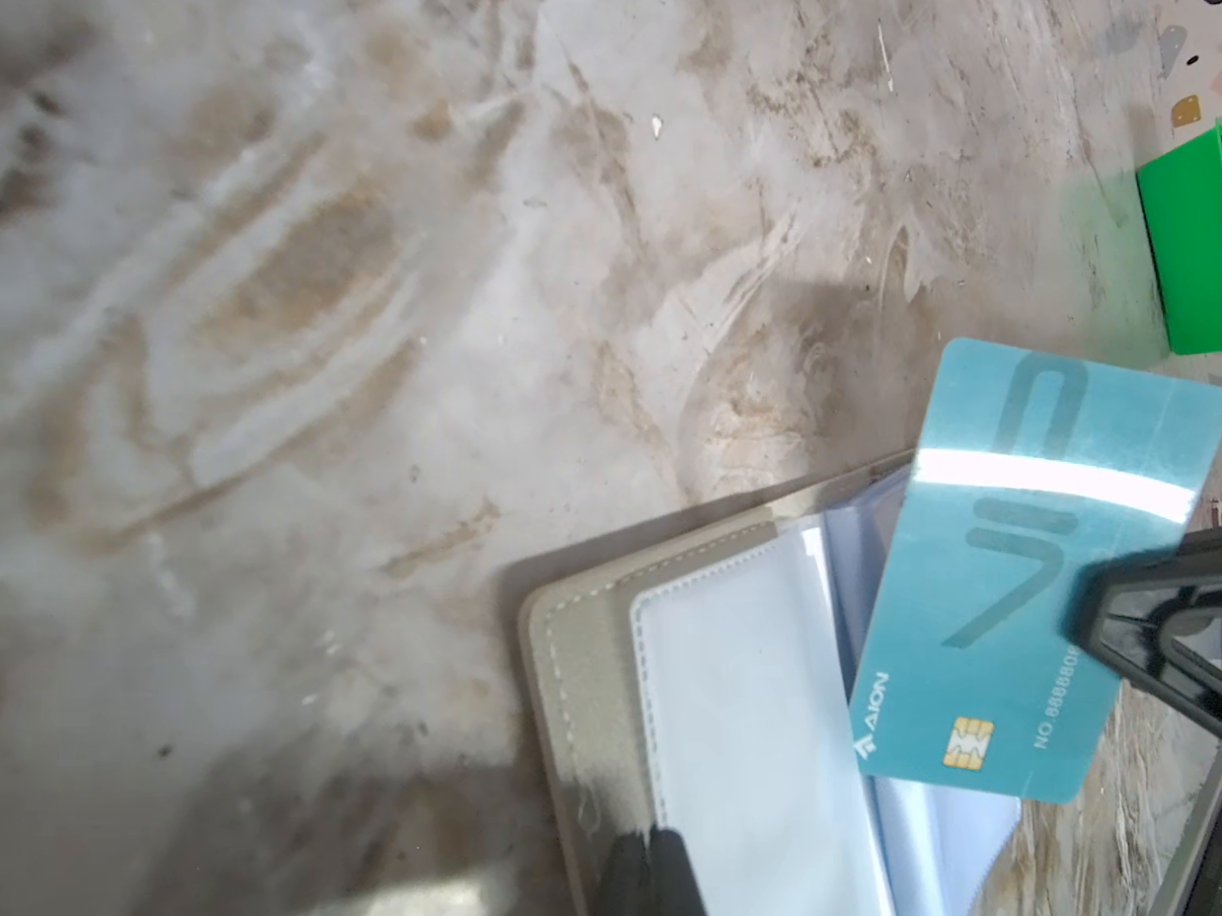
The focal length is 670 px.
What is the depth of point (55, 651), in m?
0.064
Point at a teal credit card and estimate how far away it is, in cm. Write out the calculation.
Position in the image: (1033, 572)
Edge pixels: (973, 790), (1092, 362)
Apparent size = sqrt((1092 - 973)^2 + (790 - 362)^2) = 444 px
True size ≈ 8.5 cm
Depth = focal length * true size / apparent size = 670 * 8.5 / 444 = 12.8 cm
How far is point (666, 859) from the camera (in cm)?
8.6
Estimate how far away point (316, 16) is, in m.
0.086
